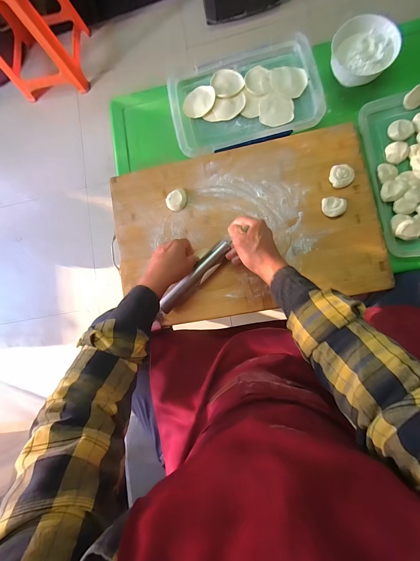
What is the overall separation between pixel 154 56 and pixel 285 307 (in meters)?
1.451

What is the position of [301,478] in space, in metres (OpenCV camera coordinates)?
(0.080, 0.172, 0.215)

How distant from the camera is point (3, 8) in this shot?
111.5 cm

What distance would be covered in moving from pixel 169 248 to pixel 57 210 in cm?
108.4

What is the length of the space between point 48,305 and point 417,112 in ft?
4.932

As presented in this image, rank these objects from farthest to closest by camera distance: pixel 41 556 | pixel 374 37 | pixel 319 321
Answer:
pixel 374 37 → pixel 319 321 → pixel 41 556

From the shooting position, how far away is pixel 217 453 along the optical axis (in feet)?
0.894

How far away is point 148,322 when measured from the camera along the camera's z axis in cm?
40.8

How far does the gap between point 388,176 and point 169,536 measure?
2.274ft

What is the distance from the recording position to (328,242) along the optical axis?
1.763 ft

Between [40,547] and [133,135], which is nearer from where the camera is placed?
[40,547]

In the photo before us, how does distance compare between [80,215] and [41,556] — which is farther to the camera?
[80,215]

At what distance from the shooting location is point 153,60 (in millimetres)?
1207

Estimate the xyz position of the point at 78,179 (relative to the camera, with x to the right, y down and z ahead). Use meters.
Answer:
(-0.662, -0.511, 1.244)

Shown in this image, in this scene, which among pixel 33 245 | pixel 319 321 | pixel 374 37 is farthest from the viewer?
pixel 33 245

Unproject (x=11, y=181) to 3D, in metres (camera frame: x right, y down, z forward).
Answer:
(-0.986, -0.492, 1.223)

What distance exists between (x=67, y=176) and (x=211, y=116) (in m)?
0.948

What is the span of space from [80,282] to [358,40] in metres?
1.235

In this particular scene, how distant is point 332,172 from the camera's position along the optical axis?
0.547 metres

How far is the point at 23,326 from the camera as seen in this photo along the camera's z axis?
1.152 m

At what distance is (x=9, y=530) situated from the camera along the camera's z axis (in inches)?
7.86

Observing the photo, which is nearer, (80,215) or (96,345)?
(96,345)

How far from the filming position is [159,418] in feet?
1.587
